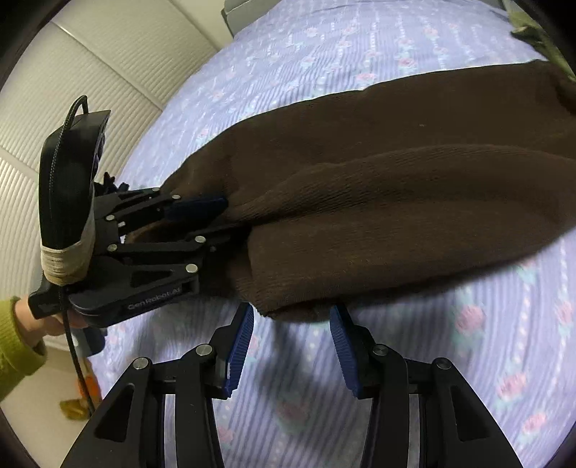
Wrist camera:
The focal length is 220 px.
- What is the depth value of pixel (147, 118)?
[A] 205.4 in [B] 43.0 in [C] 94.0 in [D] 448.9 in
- B
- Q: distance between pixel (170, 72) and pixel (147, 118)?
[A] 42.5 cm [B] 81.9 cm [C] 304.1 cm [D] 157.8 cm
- A
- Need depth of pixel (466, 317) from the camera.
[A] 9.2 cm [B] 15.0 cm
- A
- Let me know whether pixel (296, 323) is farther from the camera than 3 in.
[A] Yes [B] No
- A
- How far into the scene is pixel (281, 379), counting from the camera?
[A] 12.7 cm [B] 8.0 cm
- A
